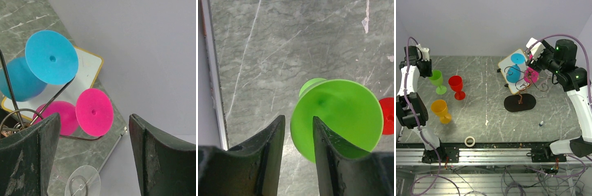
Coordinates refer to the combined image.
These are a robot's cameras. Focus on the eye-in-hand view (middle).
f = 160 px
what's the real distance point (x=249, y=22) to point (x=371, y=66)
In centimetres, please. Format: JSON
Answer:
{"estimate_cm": 23.7}
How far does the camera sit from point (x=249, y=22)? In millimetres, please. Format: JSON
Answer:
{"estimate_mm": 289}
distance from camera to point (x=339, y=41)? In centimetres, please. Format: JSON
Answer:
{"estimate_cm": 28.7}
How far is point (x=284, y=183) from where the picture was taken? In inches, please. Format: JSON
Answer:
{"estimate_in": 13.2}
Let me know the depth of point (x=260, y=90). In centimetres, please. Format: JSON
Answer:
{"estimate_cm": 30.7}
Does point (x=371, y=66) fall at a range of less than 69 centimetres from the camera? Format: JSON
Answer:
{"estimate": true}
